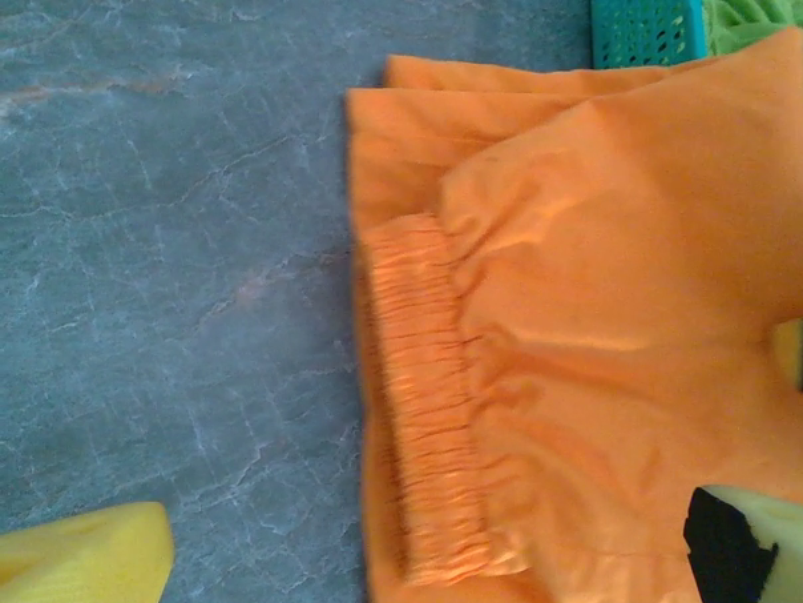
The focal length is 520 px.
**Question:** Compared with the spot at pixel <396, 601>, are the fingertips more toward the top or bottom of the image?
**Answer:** The fingertips are nearer the top of the image than the spot at pixel <396, 601>.

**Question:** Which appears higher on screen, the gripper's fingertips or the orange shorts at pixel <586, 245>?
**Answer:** The orange shorts at pixel <586, 245> is higher in the shot.

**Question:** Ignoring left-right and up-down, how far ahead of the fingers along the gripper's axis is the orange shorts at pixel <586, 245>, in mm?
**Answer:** 187 millimeters ahead.

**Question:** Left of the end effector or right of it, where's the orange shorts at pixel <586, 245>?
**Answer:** From what I can see, right.

